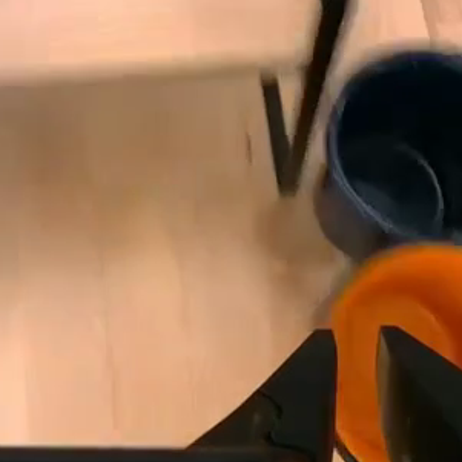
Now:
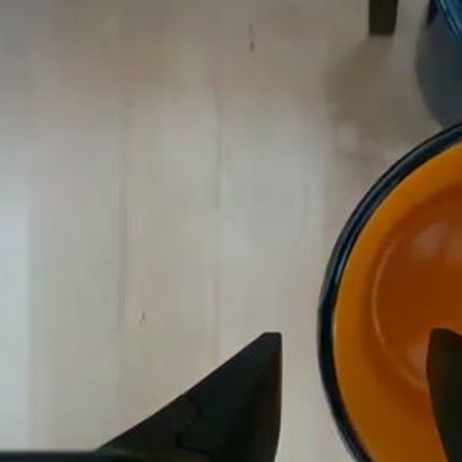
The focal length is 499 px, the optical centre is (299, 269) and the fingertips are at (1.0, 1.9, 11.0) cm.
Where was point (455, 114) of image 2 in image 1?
[348, 242]
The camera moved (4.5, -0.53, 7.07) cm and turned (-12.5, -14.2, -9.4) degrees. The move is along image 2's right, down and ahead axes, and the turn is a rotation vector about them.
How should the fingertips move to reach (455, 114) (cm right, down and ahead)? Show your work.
Match in image 1: (348, 242)
Lens distortion: small
Without the rotation = (348, 242) rotated by (12.5, 14.2, 9.4) degrees = (497, 145)
Disparity in x = 497 - 455 = 42 px
Pixels from centre = 497 - 299 = 198 px
Depth = (focal length × move right - pixels from centre × move ahead) / disparity = (499 × 4.5 - 198 × 7.07) / 42 = (2245.5 - 1399.86) / 42 = 845.64 / 42 = 20.1 cm
Right of the camera = (x - centre x) × depth / focal length = (455 - 299) × 20.1 / 499 = 6.3 cm
Down from the camera = (y - centre y) × depth / focal length = (114 - 269) × 20.1 / 499 = -6.2 cm
Offset = (right, down, depth) - fingertips = (6.3, -6.2, 20.1) - (1.0, 1.9, 11.0) = (5.3, -8.1, 9.1) cm
Is that point where the fingertips would close? no
